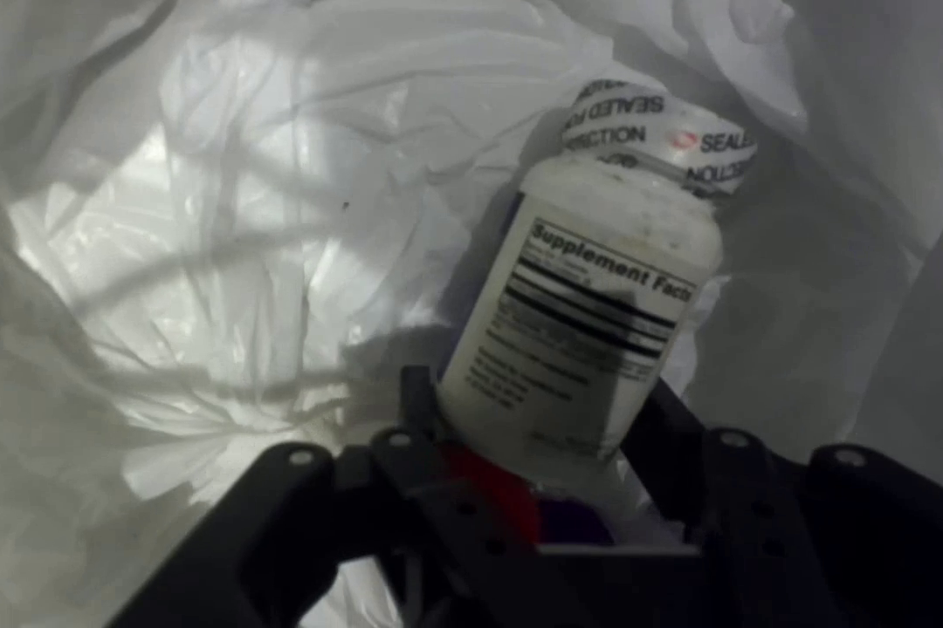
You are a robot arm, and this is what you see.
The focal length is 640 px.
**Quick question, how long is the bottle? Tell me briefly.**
around 8.5 cm

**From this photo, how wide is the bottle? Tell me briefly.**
Roughly 4.1 cm.

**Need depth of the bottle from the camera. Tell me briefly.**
About 12.8 cm from the camera.

